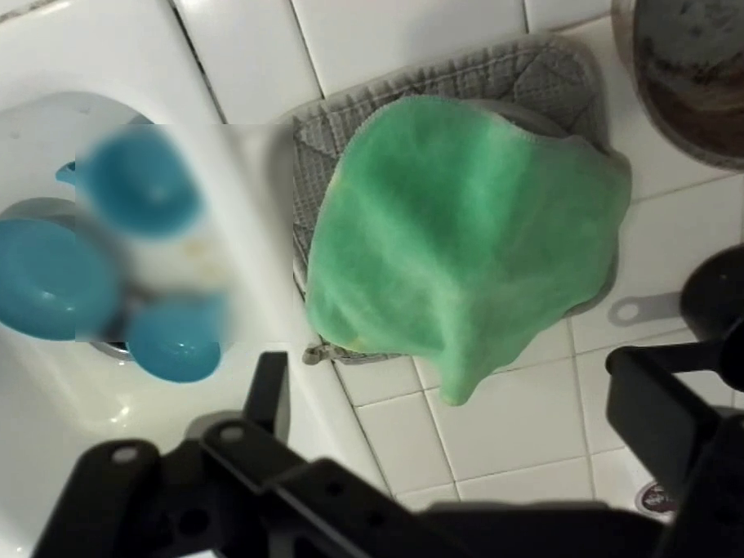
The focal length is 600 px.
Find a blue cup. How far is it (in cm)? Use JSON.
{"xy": [131, 178], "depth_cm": 52.2}
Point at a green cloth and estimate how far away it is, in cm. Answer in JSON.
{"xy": [473, 209], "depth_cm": 30.3}
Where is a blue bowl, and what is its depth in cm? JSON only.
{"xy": [41, 276], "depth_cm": 59.3}
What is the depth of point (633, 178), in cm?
35.0
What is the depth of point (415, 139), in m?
0.303
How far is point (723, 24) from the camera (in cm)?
30.0
